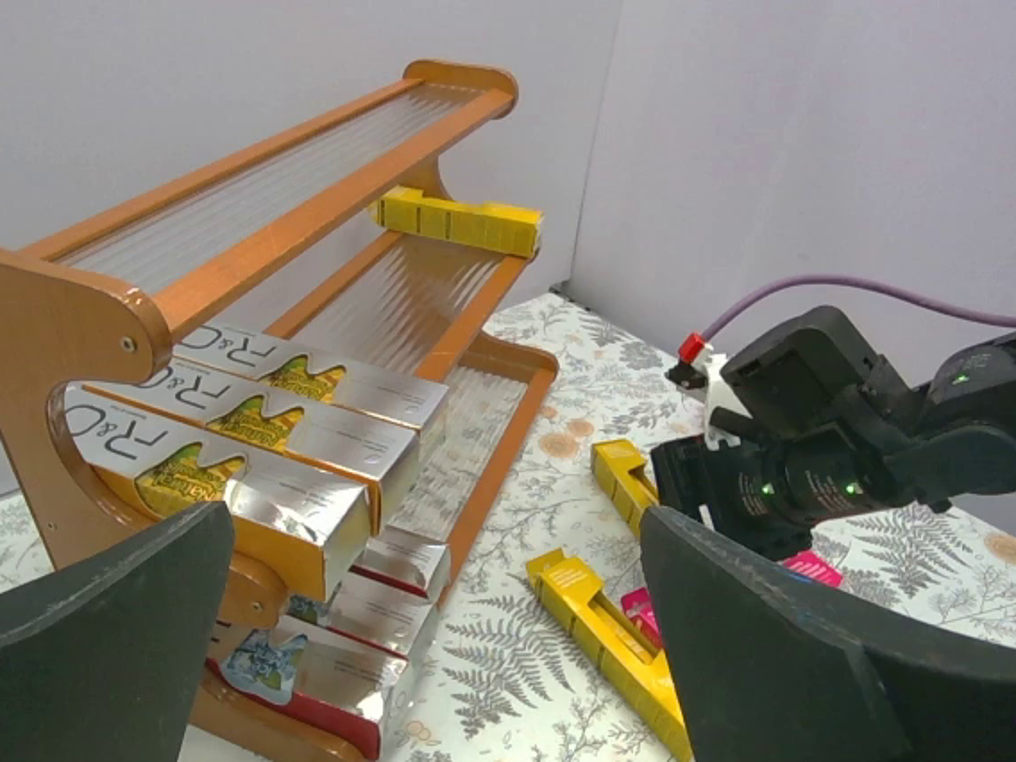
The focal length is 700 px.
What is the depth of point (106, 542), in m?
0.353
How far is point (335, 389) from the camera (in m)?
0.406
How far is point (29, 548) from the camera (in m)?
0.553
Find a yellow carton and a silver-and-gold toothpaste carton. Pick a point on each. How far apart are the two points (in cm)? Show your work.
Yellow carton: at (564, 582), depth: about 51.8 cm
Silver-and-gold toothpaste carton: at (301, 517), depth: about 32.0 cm
Offset across the image: about 17.0 cm
Depth offset = 51.8 - 32.0 = 19.8 cm
Total distance = sqrt(offset across the image^2 + depth offset^2) = sqrt(17.0^2 + 19.8^2) = 26.1 cm
